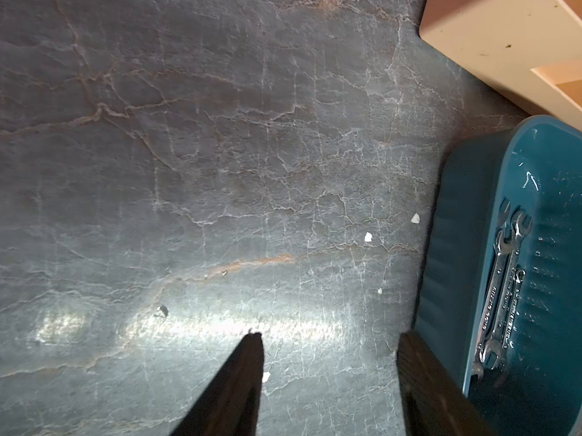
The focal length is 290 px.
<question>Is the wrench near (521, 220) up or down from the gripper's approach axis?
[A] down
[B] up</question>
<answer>A</answer>
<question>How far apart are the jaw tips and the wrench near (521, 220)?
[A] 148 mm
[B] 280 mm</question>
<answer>B</answer>
